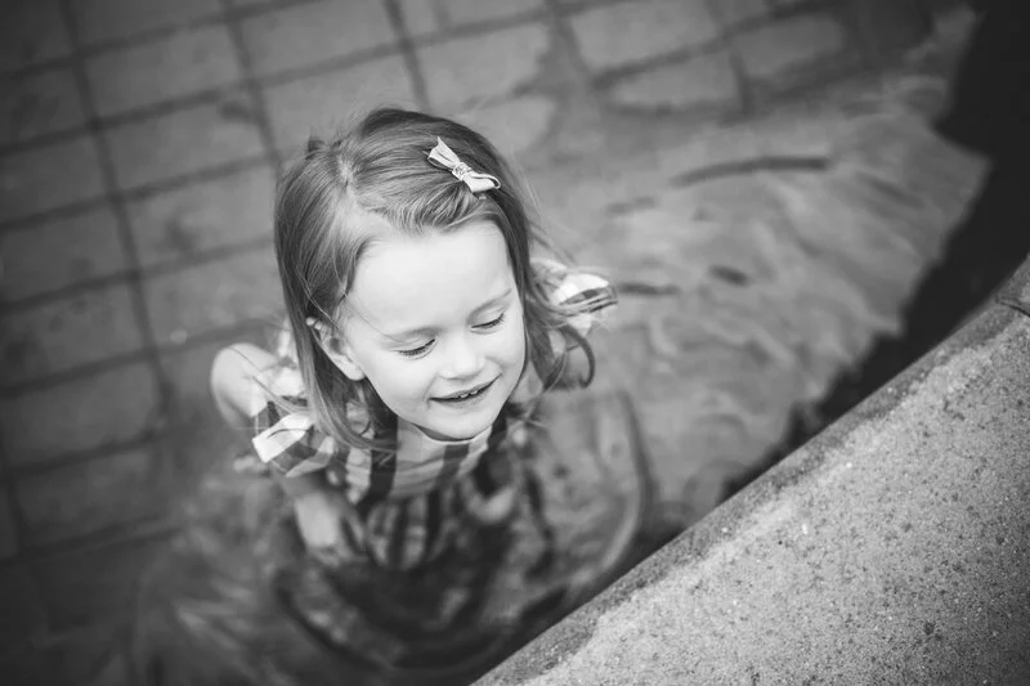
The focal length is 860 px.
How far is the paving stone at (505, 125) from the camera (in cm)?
215.6
